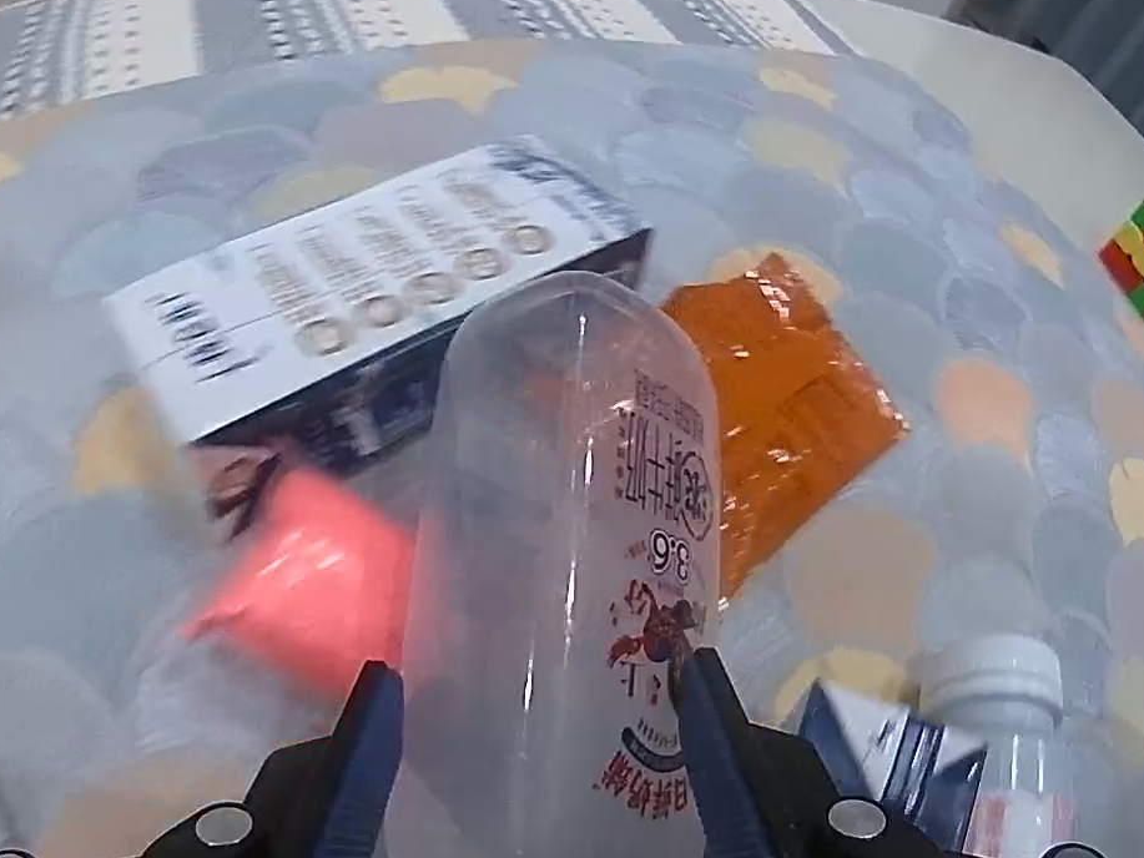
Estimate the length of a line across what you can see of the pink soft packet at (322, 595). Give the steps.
Physical size ≈ 3.9 cm
Opposite edges: (276, 670), (377, 508)
Apparent size = √((377 − 276)² + (670 − 508)²) = 191 px
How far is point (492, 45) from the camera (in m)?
0.30
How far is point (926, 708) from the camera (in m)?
0.17
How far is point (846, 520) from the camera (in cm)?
21.6
